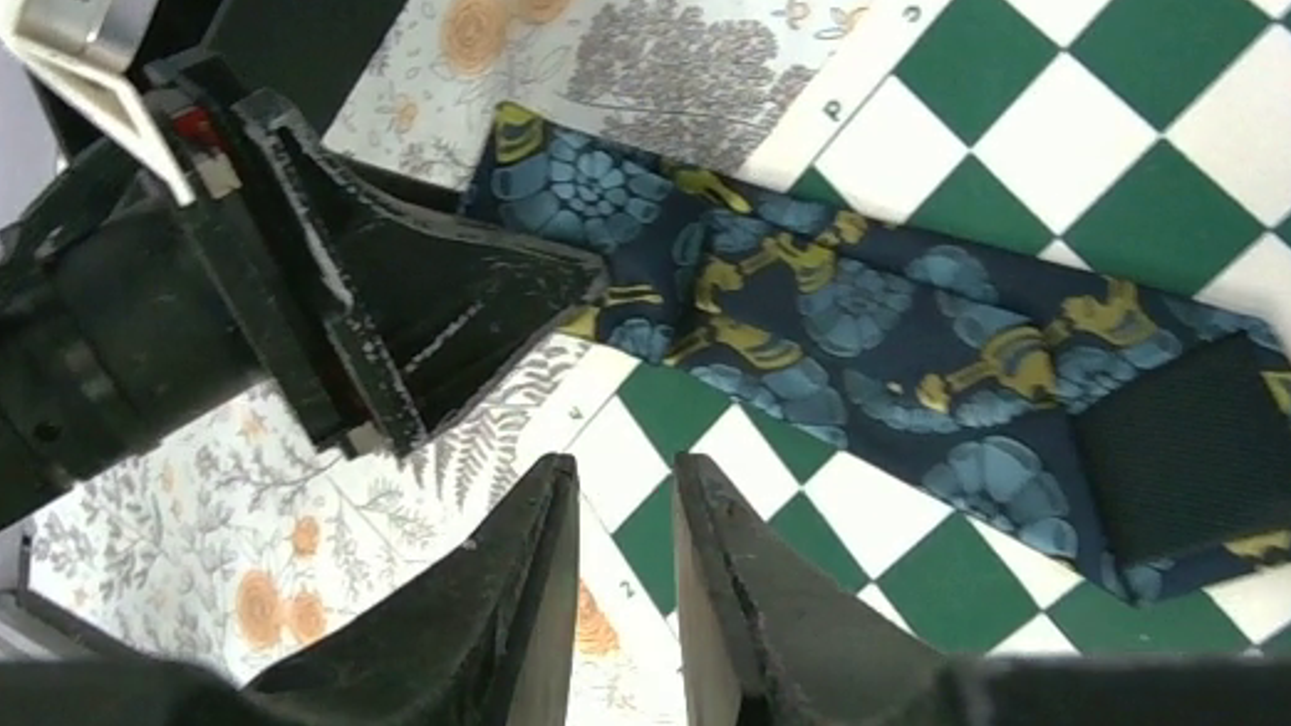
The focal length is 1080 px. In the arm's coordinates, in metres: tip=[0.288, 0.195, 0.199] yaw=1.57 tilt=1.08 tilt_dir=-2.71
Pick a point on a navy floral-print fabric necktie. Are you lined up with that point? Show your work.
Navy floral-print fabric necktie: pixel (1081, 402)
Where the gripper would land, going straight down: (1042, 437)
Gap right in the image ≈ 0.009 m
Gap up in the image ≈ 0.010 m
Image right, in the arm's axes = (cos(yaw), sin(yaw)) = (cos(1.57), sin(1.57)) = (0.001, 1.000)
Image up, in the arm's axes = (-sin(yaw), cos(yaw)) = (-1.000, 0.001)
Move = gap right * image right + gap up * image up = 0.009 * (0.001, 1.000) + 0.010 * (-1.000, 0.001) = (-0.010, 0.009) m
Goal = tip + move = (0.288, 0.195) + (-0.010, 0.009) = (0.278, 0.204) m
Distance to move = sqrt((-0.010)^2 + 0.009^2) = 0.013 m
Lined up (within 0.02 m)? 0.013 < 0.02, so yes
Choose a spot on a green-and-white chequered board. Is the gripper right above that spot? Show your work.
Green-and-white chequered board: pixel (1264, 75)
Where the gripper would land, going straight down: (1042, 437)
Gap right in the image ≈ 0.054 m
Gap up in the image ≈ 0.092 m
Image right, in the arm's axes = (cos(yaw), sin(yaw)) = (cos(1.57), sin(1.57)) = (0.001, 1.000)
Image up, in the arm's axes = (-sin(yaw), cos(yaw)) = (-1.000, 0.001)
Move = gap right * image right + gap up * image up = 0.054 * (0.001, 1.000) + 0.092 * (-1.000, 0.001) = (-0.092, 0.054) m
Goal = tip + move = (0.288, 0.195) + (-0.092, 0.054) = (0.196, 0.249) m
Distance to move = sqrt((-0.092)^2 + 0.054^2) = 0.107 m
Lined up (within 0.02 m)? 0.107 >= 0.02, so no
